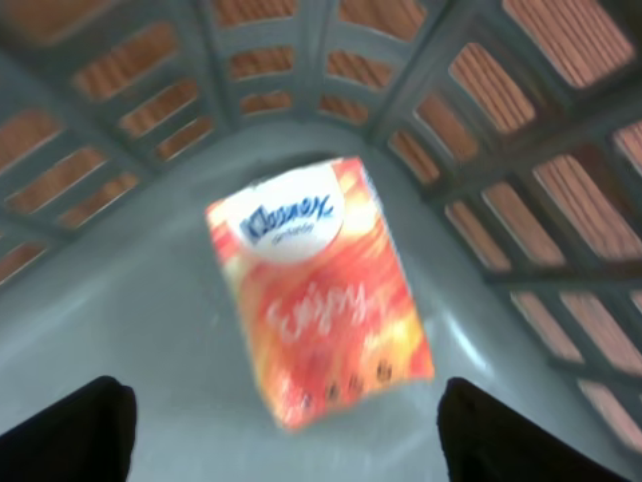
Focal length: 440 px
> For alignment with the orange Kleenex tissue pack, is a left correction of the hand required? Return a boolean.
false
> Report the distance the orange Kleenex tissue pack lies ahead of the fingertips along the gripper's heading. (Unit: cm) Digits only.
3.9
